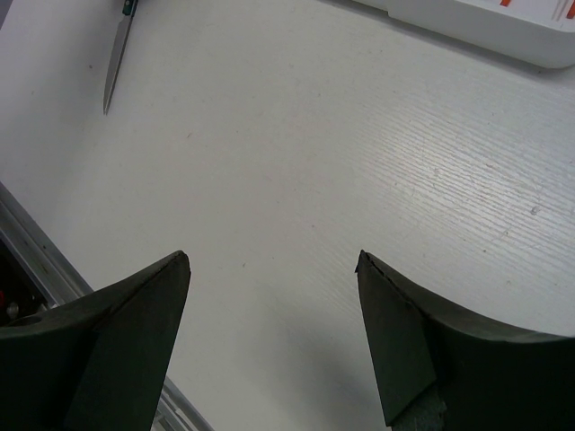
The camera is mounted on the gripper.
The tray at (x=485, y=21) and the knife blade at (x=115, y=56): which is further from the camera?
A) the knife blade
B) the tray
Answer:
A
Report the depth value at the point at (x=269, y=412).
A) 58 cm
B) 14 cm
C) 7 cm
D) 28 cm
Answer:
D
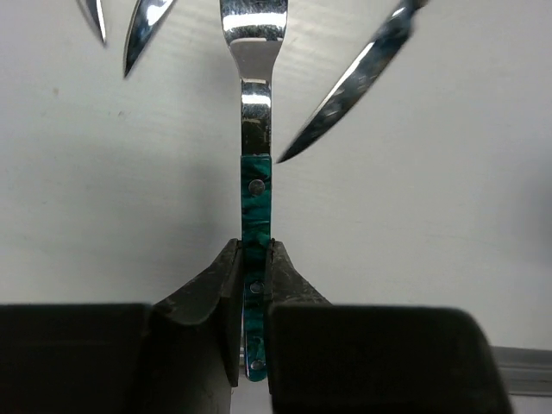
The teal-handled fork at (x=257, y=112) and the point at (x=166, y=15): which is further from the camera?
A) the point at (x=166, y=15)
B) the teal-handled fork at (x=257, y=112)
Answer:
A
Report the depth value at the point at (x=140, y=141).
A) 9 cm
B) 4 cm
C) 19 cm
Answer:
C
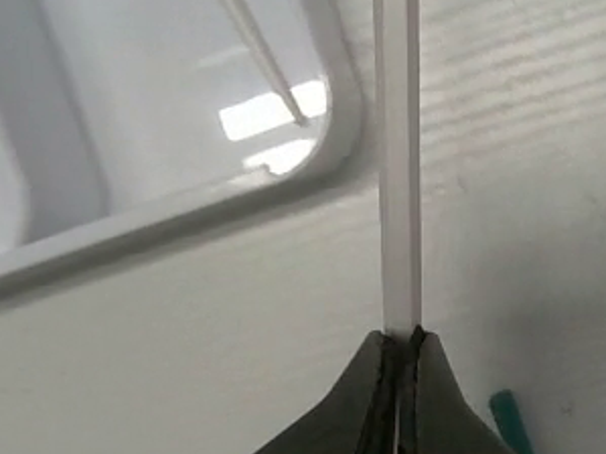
Report the depth value at the point at (x=491, y=163).
A) 10 cm
B) 21 cm
C) 96 cm
D) 45 cm
Answer:
B
